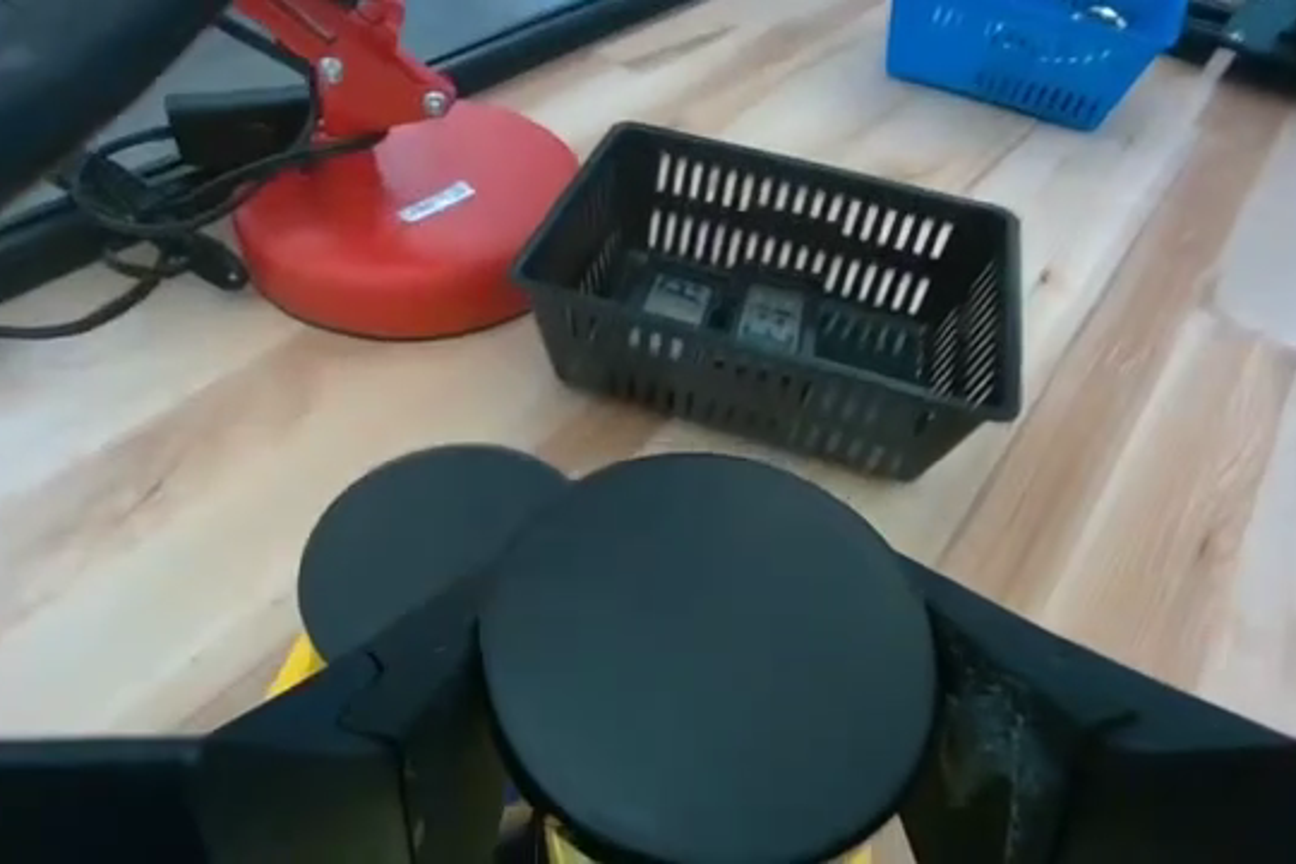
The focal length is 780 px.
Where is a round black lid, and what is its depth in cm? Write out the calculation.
Location: (709, 663)
Edges: (483, 658), (932, 658)
Span in the image = 932 - 483 = 449 px
Real span ≈ 4.4 cm
Distance from the camera = focal length * real span / span in the image = 780 * 4.4 / 449 = 7.6 cm
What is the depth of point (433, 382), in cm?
28.2
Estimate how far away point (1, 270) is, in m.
0.288
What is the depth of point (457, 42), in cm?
43.6
